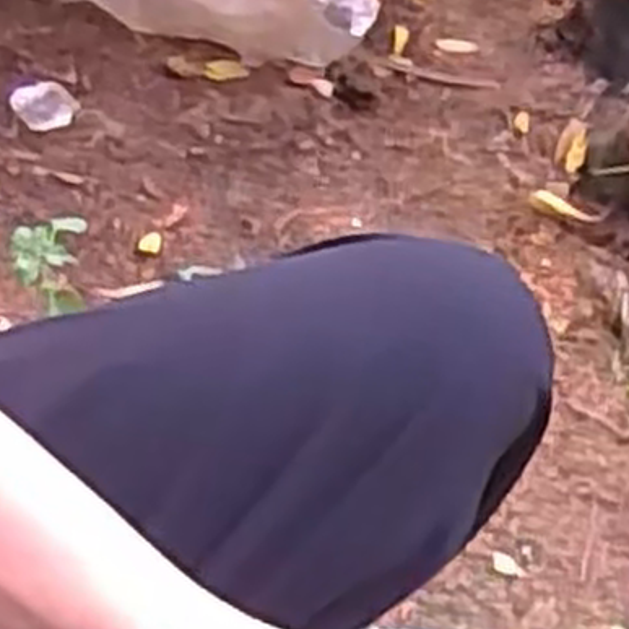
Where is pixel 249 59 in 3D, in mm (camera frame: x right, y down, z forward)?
(-75, -296, 1497)

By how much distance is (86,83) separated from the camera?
1.422m

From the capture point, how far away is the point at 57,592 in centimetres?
34.9

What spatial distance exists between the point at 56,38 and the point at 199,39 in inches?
6.40

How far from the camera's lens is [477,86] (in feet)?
4.924

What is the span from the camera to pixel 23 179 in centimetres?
133.4

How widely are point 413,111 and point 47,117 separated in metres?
0.411

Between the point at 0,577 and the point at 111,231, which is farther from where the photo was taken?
the point at 111,231

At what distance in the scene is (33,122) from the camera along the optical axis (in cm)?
139.1

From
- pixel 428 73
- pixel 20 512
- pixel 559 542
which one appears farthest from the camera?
pixel 428 73

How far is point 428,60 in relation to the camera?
5.039 ft

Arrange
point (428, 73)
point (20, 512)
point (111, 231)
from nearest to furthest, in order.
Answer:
point (20, 512) < point (111, 231) < point (428, 73)

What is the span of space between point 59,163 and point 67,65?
148 millimetres

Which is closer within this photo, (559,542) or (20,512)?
(20,512)

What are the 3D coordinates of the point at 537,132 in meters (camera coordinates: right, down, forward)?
(0.245, -0.201, 1.437)

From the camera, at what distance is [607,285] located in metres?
1.285

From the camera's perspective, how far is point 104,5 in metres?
1.469

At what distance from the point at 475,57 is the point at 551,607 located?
751 mm

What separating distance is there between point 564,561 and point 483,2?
80.2cm

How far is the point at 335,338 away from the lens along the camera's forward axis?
1.843ft

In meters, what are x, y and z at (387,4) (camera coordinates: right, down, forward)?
(0.089, -0.377, 1.566)

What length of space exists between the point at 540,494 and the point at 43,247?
45.7cm
